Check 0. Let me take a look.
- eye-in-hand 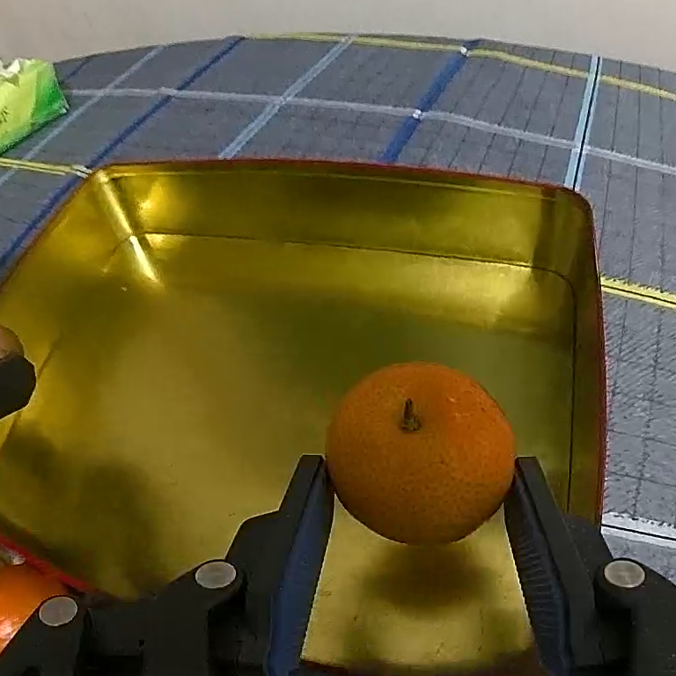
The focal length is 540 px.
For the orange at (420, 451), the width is 1.6 in.
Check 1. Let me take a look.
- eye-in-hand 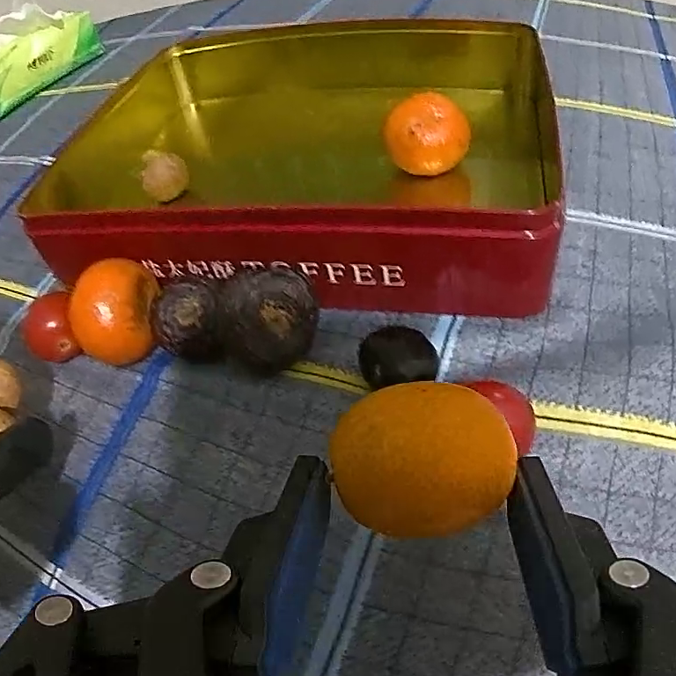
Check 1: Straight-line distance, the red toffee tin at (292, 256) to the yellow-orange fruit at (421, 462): 4.4 in.
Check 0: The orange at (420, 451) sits 4.0 in from the camera.
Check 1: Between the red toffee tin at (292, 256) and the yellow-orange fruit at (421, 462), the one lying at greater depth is the red toffee tin.
